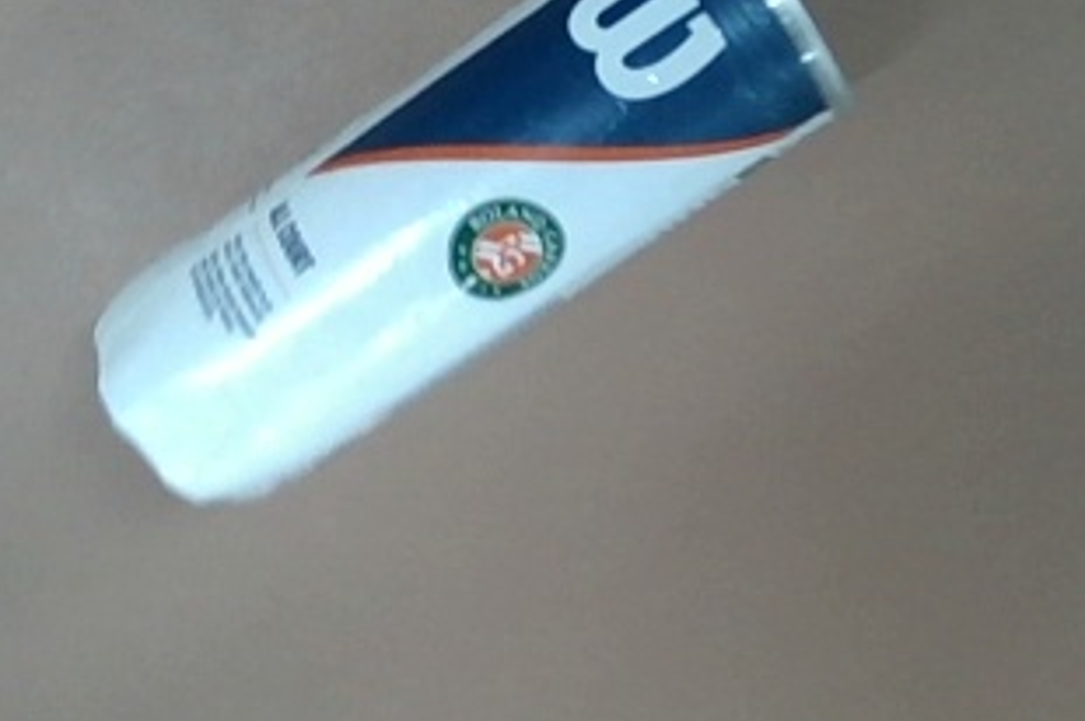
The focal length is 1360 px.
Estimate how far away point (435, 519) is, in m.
0.446
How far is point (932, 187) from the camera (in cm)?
41.1
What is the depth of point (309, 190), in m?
0.358
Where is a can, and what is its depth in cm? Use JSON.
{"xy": [663, 68], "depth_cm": 33.2}
